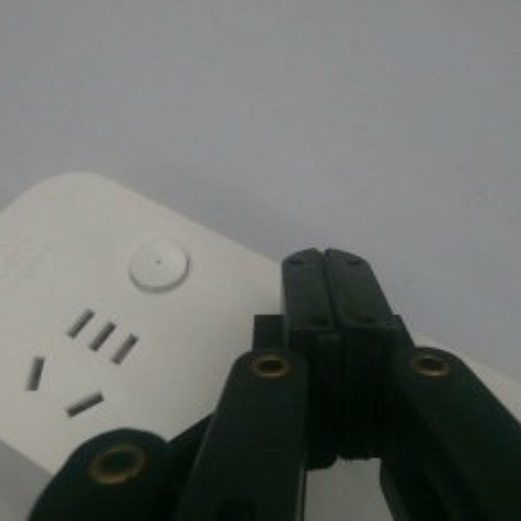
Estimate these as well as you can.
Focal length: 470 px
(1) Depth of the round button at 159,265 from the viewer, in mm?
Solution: That's 117 mm.
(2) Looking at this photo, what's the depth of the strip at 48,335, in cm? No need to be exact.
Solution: Estimated at 11 cm.
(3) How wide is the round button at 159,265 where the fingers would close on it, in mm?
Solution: Roughly 14 mm.
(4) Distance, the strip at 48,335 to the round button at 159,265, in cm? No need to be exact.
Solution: Close to 3 cm.
